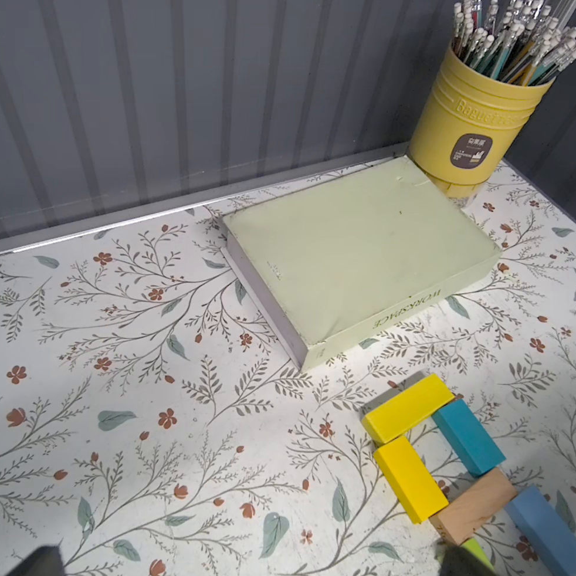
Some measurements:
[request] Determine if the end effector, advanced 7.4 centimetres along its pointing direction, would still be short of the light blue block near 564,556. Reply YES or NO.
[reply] YES.
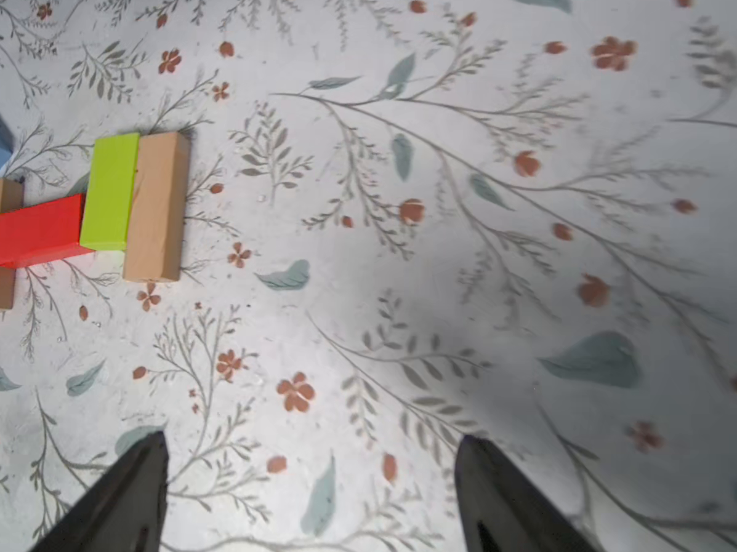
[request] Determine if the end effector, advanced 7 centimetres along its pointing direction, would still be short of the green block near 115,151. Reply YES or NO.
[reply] YES.
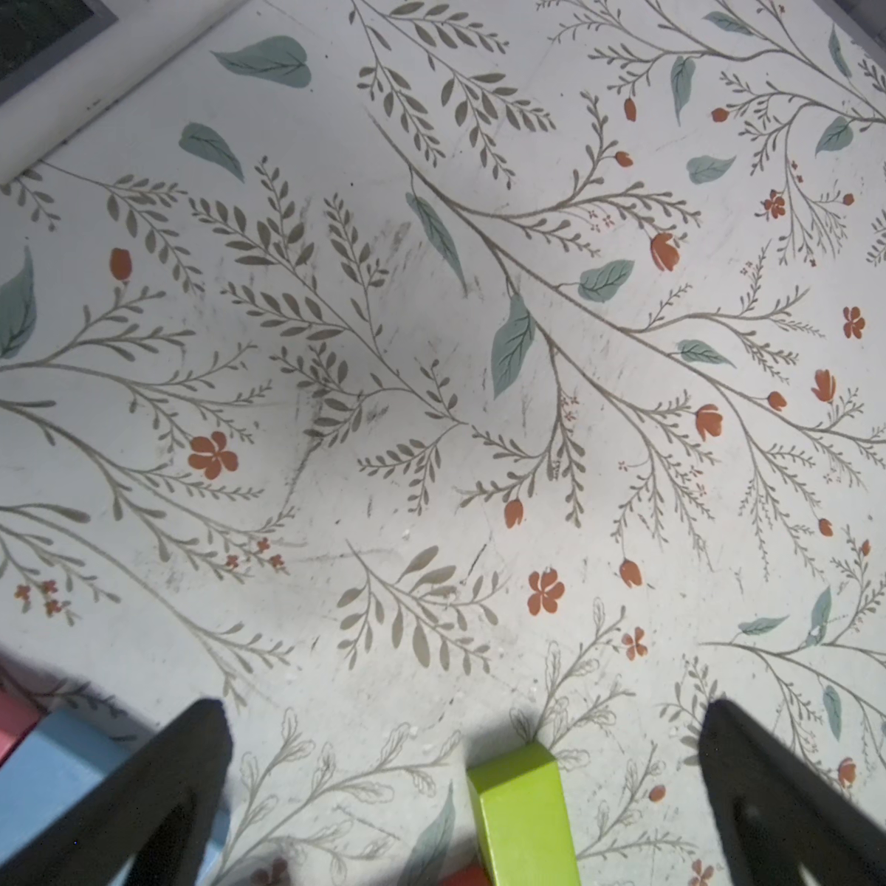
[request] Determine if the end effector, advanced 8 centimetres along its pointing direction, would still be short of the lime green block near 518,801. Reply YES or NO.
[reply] NO.
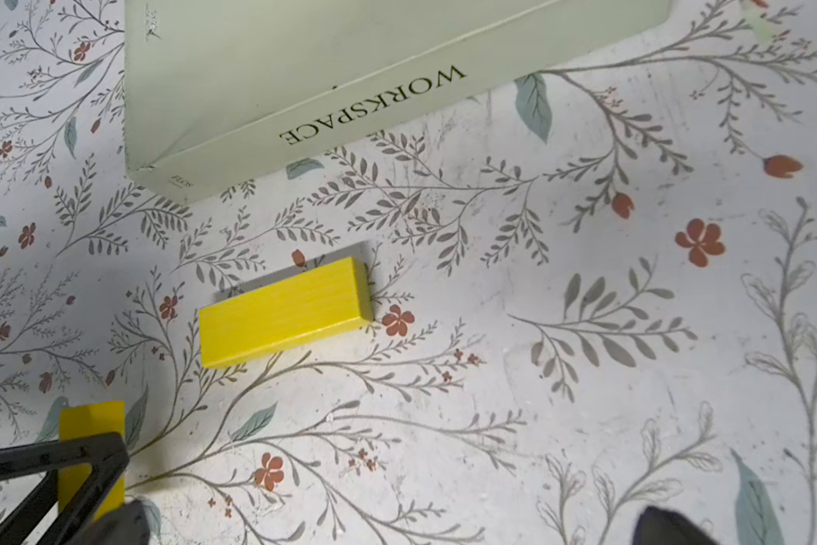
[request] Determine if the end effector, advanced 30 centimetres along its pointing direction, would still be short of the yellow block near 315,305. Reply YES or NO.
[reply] NO.
